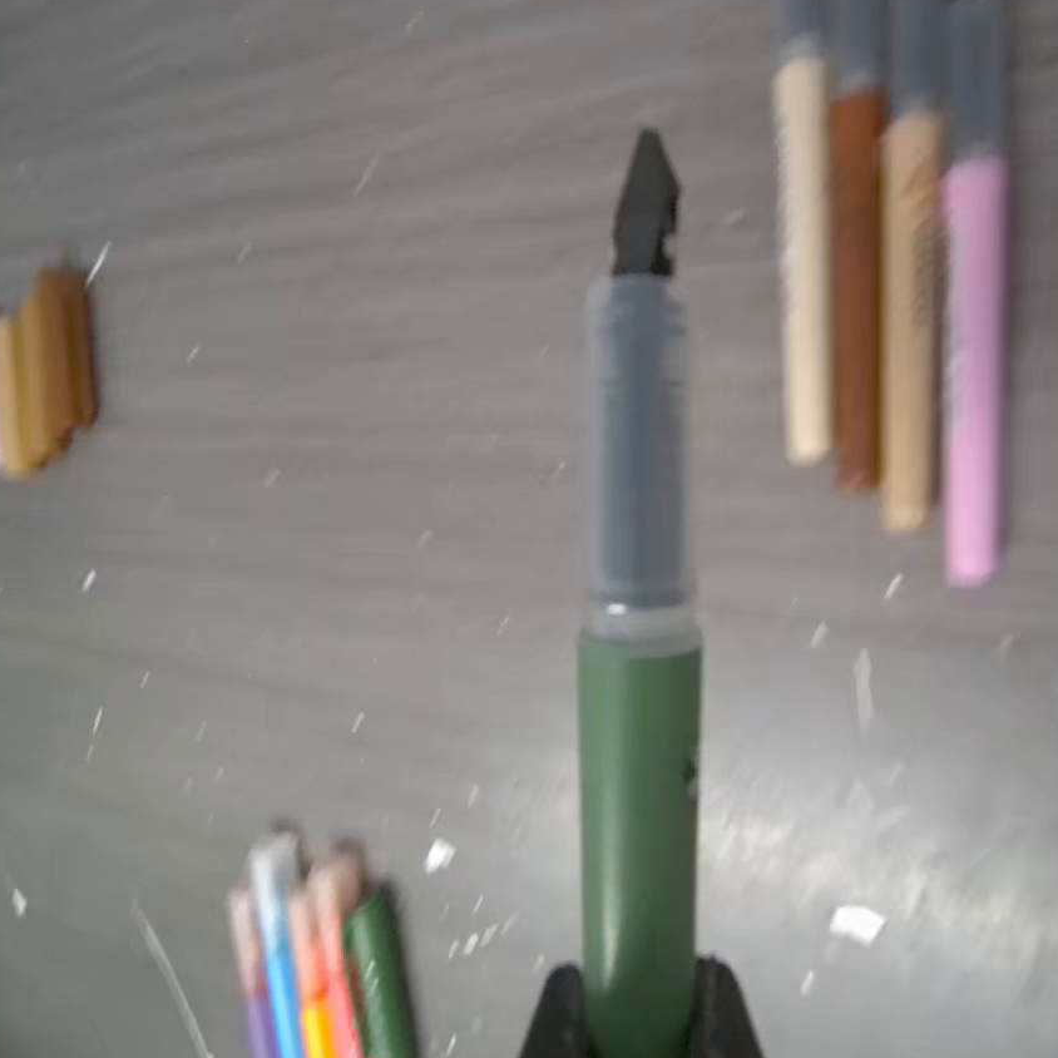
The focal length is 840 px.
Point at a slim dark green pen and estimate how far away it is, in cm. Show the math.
Location: (643, 651)
Edge pixels: (579, 700), (700, 700)
Apparent size = 700 - 579 = 121 px
Actual size ≈ 1.1 cm
Depth = focal length * actual size / apparent size = 840 * 1.1 / 121 = 7.6 cm
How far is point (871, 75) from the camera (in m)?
0.183
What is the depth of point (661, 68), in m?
0.213
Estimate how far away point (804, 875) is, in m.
0.220
